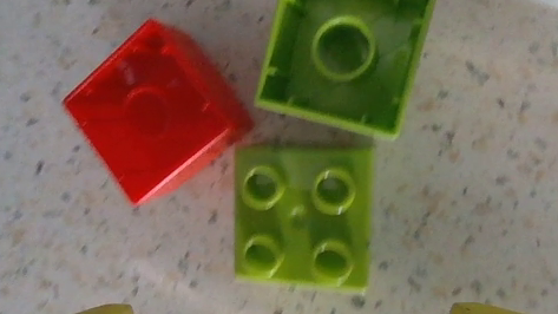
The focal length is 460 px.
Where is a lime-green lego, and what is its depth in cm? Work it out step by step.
Position in the image: (348, 33)
Opposite edges: (272, 27), (418, 63)
Apparent span = sqrt((418 - 272)^2 + (63 - 27)^2) = 150 px
True span ≈ 3.1 cm
Distance from the camera = focal length * true span / apparent span = 460 * 3.1 / 150 = 9.5 cm
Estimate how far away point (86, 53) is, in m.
0.14
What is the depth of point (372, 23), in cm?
9.7
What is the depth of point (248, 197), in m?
0.10
